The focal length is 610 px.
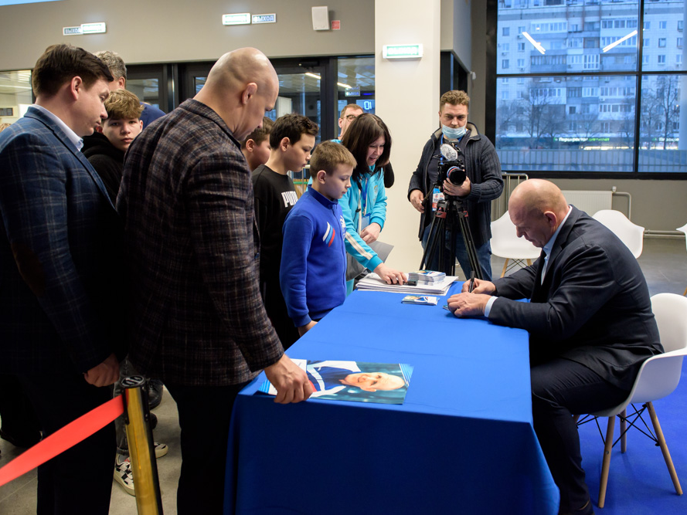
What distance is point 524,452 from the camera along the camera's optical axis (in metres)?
1.22

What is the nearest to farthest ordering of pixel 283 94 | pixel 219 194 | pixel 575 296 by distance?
pixel 219 194, pixel 575 296, pixel 283 94

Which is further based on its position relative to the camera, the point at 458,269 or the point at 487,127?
the point at 487,127

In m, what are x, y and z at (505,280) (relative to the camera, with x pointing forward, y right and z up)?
(2.47, 0.66, -0.09)

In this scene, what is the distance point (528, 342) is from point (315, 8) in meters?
5.95

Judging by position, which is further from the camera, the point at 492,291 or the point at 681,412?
the point at 681,412

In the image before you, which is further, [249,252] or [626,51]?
[626,51]

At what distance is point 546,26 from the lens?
917cm

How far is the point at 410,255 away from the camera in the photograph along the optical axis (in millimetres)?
5861

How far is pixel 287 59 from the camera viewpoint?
732 cm

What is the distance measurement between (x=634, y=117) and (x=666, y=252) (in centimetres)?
259

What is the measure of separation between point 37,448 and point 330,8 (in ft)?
22.2

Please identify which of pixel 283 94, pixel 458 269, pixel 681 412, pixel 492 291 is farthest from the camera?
pixel 283 94

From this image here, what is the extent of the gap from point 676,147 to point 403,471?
366 inches

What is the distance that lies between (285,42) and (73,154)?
6277mm

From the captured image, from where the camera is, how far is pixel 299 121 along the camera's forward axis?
2336mm

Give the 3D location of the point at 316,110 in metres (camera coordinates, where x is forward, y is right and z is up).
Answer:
(7.40, -0.33, 1.80)

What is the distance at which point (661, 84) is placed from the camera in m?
8.89

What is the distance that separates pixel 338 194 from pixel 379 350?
73 centimetres

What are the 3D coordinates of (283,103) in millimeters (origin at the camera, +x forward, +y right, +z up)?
(7549, -741, 1923)

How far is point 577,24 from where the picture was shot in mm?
9101

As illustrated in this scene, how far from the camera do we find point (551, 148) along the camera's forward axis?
30.7 feet

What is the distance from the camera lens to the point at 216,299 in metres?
1.22
